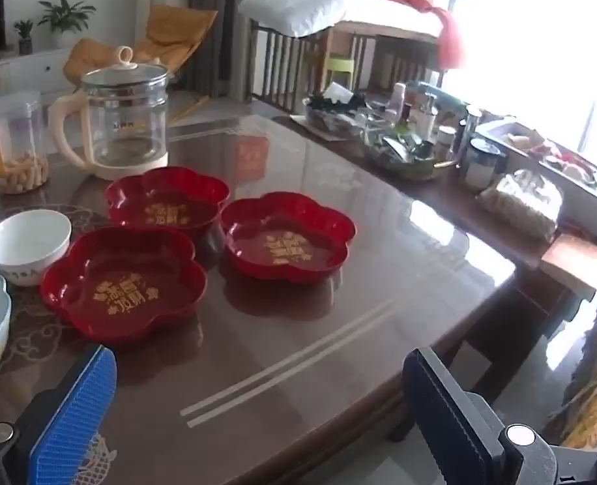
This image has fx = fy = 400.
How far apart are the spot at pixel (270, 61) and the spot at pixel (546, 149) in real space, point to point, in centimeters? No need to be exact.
191
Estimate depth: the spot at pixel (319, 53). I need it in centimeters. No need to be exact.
200
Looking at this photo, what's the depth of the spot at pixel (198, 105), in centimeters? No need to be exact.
238
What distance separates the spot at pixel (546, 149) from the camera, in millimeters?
931
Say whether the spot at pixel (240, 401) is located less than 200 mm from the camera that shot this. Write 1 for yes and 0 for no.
0
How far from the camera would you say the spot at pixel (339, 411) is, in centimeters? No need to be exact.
34
